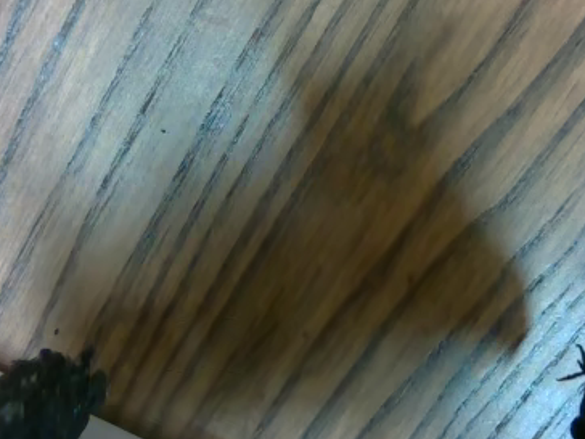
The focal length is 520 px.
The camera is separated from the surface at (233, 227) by 11 cm.
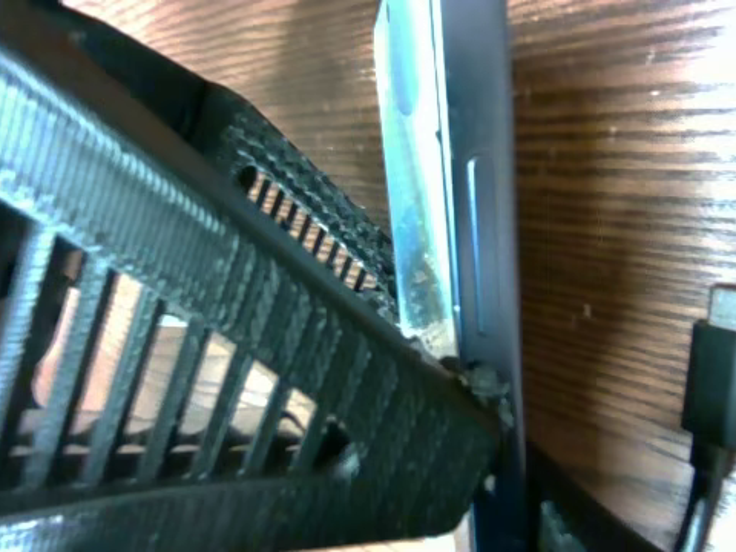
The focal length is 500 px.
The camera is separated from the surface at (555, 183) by 11 cm.
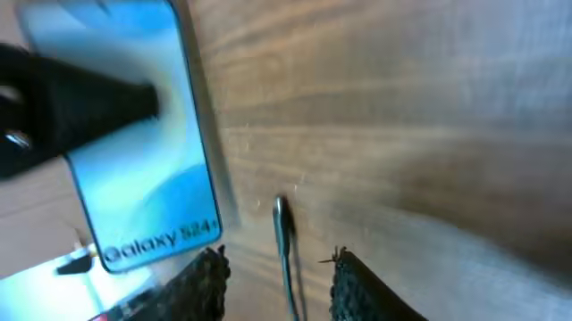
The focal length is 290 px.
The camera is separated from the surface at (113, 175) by 17 cm.
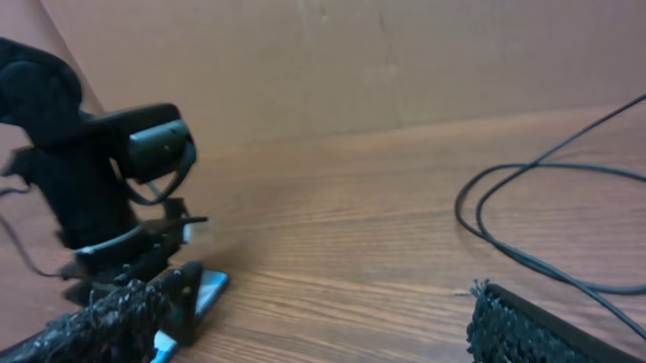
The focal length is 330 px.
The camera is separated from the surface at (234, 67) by 68 cm.
